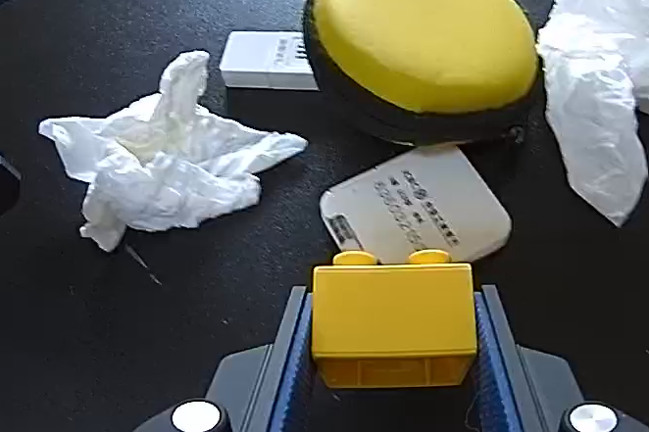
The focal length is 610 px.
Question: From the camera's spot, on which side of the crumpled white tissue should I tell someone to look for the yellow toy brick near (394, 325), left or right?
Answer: right

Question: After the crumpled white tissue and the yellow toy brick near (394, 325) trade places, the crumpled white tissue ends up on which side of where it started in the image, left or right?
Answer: right

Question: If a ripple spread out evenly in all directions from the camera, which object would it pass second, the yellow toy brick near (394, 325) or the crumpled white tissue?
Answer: the crumpled white tissue

